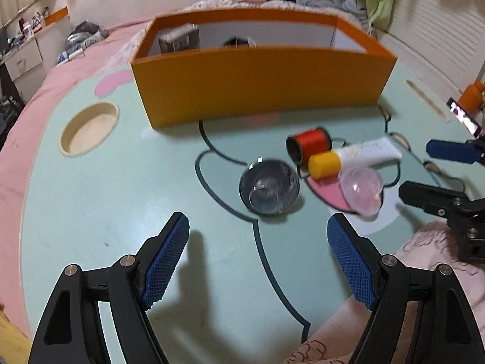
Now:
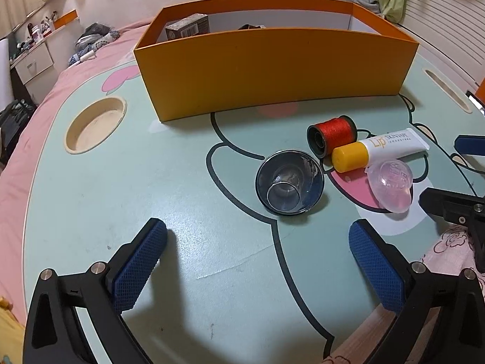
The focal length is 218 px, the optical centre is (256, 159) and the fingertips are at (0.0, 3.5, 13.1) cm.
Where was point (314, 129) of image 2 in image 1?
[292, 140]
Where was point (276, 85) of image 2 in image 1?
[260, 98]
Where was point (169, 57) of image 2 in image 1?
[163, 71]
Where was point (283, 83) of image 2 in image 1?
[266, 96]
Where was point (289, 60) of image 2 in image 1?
[272, 76]
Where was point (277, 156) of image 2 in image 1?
[258, 164]
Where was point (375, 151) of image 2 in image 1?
[347, 160]
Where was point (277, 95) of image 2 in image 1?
[261, 106]
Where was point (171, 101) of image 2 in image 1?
[163, 110]
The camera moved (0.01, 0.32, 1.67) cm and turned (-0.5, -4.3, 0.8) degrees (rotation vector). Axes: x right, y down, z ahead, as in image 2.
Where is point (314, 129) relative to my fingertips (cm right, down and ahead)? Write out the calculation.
Match in image 1: (292, 140)
Lens distortion: small
With the camera's turn undone = (292, 140) rotated by (0.5, 4.3, -0.8) degrees = (309, 137)
Shift in y = 137 - 129 = 8 px, too small to triangulate
Depth by eye ≈ 13.5 cm
Right of the camera = (x - centre x) · depth / focal length = (314 - 256) · 13.5 / 218 = 3.6 cm
Down from the camera = (y - centre y) · depth / focal length = (129 - 159) · 13.5 / 218 = -1.9 cm
Offset = (right, down, depth) - fingertips = (3.6, -1.9, 13.5) - (0.0, 3.5, 13.1) = (3.6, -5.4, 0.4) cm
If I closed now, would that point be between the fingertips? no
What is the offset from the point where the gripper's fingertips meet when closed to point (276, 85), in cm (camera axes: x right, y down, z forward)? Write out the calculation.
Match in image 1: (260, 98)
Lens distortion: too large to triangulate
Depth by eye ≈ 16.0 cm
Right of the camera ≈ 1.5 cm
Down from the camera ≈ -5.6 cm
Offset = (right, down, depth) - fingertips = (1.5, -5.6, 16.0) - (0.0, 3.5, 13.1) = (1.5, -9.1, 2.9) cm
If I closed now, would that point be between the fingertips? no
